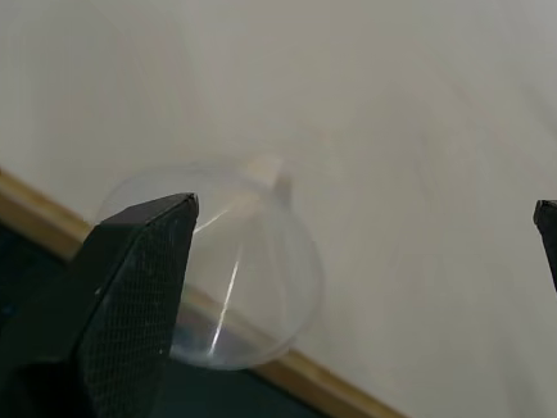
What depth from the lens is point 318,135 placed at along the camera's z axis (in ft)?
0.77

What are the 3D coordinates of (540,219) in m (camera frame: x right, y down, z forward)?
(0.053, 0.002, 0.098)

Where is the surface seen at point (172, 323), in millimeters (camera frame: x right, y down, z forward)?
(-19, 20, 94)

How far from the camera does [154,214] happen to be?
0.09 metres

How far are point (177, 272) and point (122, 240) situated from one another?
0.072 feet

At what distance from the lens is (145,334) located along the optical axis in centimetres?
7.8

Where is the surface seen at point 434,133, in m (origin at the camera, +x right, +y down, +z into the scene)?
(0.090, -0.043, 0.285)

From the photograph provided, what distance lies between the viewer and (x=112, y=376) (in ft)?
0.22

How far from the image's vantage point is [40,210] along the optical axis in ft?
0.54

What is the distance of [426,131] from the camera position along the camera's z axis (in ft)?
0.92

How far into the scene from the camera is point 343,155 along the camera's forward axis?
0.771 feet

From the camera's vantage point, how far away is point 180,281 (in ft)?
0.33

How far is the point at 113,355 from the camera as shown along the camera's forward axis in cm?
6.7
